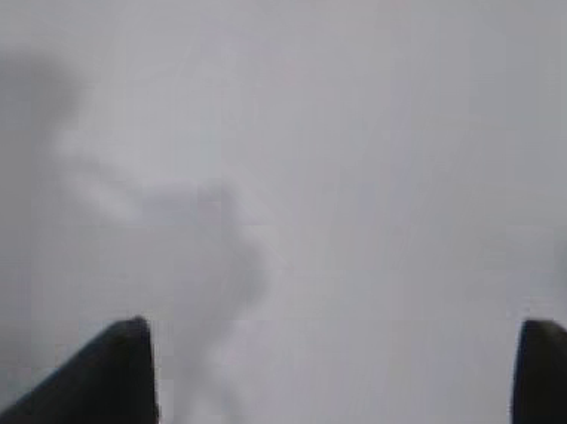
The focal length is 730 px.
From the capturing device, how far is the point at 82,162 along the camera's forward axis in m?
0.292

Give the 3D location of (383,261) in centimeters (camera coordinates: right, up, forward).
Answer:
(4.1, -2.0, 29.6)

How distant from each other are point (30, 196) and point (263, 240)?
3.58 inches

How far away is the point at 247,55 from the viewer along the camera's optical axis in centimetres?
31.0

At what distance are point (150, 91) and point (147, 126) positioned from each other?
0.61 inches

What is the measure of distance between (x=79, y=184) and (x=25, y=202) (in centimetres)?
2.0

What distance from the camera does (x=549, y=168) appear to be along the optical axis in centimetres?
31.4

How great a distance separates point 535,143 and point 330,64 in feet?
0.316

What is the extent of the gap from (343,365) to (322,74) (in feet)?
0.399

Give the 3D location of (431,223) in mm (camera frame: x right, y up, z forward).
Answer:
(62, -5, 302)

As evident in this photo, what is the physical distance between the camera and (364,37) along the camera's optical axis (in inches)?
12.51

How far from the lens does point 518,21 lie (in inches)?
12.93

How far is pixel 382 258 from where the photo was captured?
29.6 cm

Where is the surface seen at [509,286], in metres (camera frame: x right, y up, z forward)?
(0.093, -0.031, 0.300)

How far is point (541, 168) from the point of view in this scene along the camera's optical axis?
313 millimetres

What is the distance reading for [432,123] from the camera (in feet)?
1.024

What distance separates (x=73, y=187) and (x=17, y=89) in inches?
1.83

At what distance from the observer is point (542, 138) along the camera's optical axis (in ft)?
1.039
